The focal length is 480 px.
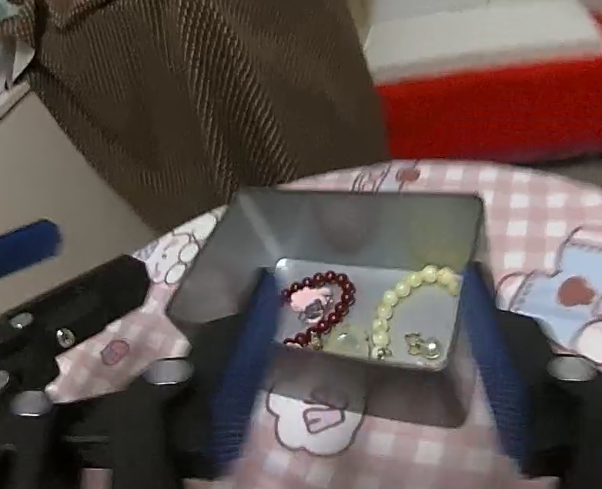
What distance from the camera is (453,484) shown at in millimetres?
193

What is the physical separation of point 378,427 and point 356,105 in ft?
2.985

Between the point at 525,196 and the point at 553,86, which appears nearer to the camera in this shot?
the point at 525,196

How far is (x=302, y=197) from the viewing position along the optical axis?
26.2cm

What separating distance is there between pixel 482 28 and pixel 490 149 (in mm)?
333

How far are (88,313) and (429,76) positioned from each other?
44.50 inches

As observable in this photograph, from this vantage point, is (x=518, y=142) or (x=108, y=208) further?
(x=518, y=142)

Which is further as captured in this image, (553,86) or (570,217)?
(553,86)

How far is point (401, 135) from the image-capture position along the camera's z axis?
1194mm

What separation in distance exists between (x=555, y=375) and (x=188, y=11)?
2.297 ft

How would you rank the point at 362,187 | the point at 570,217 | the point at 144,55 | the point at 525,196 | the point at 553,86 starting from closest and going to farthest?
1. the point at 570,217
2. the point at 525,196
3. the point at 362,187
4. the point at 144,55
5. the point at 553,86

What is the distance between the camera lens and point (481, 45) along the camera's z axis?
1.047 m

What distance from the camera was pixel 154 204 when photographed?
106.1cm

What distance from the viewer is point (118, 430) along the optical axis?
7.1 centimetres

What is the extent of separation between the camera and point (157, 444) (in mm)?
68

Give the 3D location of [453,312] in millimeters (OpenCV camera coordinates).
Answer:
(82, 39, 252)

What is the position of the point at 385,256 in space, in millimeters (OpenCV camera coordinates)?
(49, 7, 277)

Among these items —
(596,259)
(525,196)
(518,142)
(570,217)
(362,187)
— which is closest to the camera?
(596,259)

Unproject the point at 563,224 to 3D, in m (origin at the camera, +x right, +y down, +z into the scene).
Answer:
(0.159, -0.008, 0.259)

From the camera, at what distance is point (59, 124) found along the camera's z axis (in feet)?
2.950

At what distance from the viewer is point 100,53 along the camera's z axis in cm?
75.2

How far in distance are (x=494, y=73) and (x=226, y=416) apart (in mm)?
1139

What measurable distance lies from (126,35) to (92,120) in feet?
0.853
